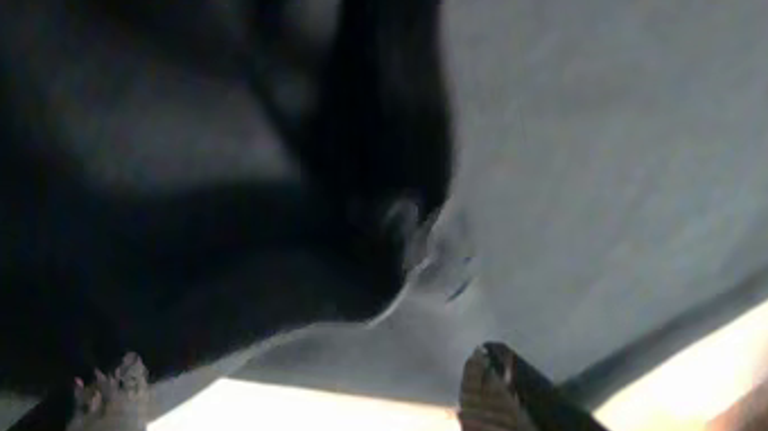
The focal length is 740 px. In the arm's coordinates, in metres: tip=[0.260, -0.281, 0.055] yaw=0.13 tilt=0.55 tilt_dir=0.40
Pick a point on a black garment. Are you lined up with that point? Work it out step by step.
Black garment: pixel (98, 134)
Going straight down, the gripper lands at: (143, 209)
Offset right in the image ≈ -0.008 m
Offset up in the image ≈ 0.017 m
Image right, in the arm's axes = (cos(yaw), sin(yaw)) = (cos(0.13), sin(0.13)) = (0.992, 0.130)
Image up, in the arm's axes = (-sin(yaw), cos(yaw)) = (-0.130, 0.992)
Move = offset right × image right + offset up × image up = -0.008 × (0.992, 0.130) + 0.017 × (-0.130, 0.992) = (-0.010, 0.016) m
Goal = tip + move = (0.260, -0.281) + (-0.010, 0.016) = (0.250, -0.265) m
Distance to move = √((-0.010)² + 0.016²) = 0.019 m
Lined up (within 0.02 m)? 0.019 < 0.02, so yes
